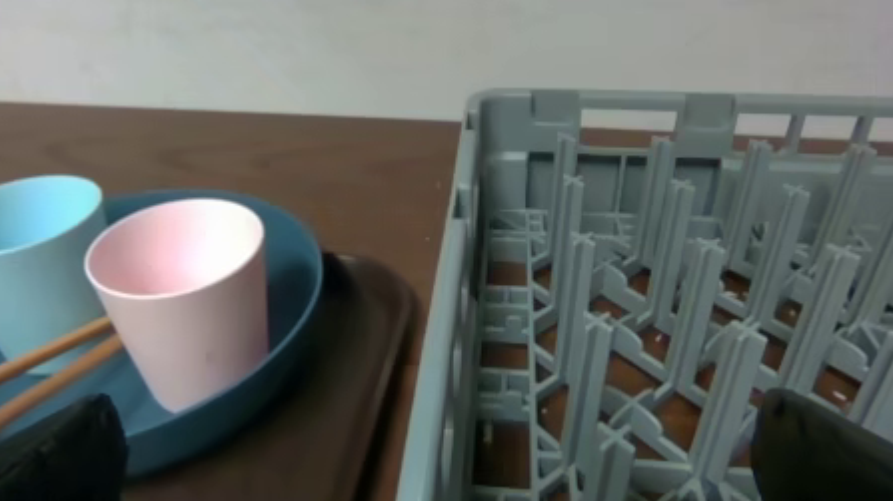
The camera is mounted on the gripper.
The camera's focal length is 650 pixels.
Which of the pinkish-white cup at pixel (x=174, y=264) or the light blue cup at pixel (x=36, y=290) would a right-to-left scan of the image pass over second?
The light blue cup.

Turn this photo 90° to the right: does the pinkish-white cup at pixel (x=174, y=264) end up above or below the light blue cup at pixel (x=36, y=290)?
Below.

